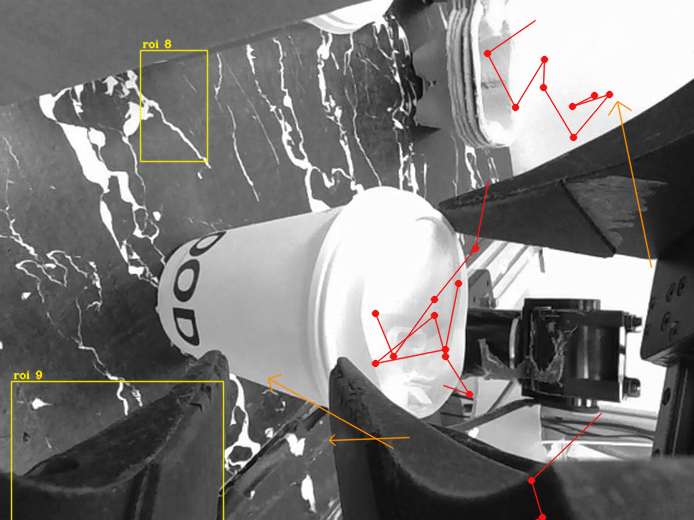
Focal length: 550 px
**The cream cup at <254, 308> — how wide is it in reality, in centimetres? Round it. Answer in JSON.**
{"value_cm": 7}

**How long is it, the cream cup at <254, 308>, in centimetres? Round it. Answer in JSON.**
{"value_cm": 13}

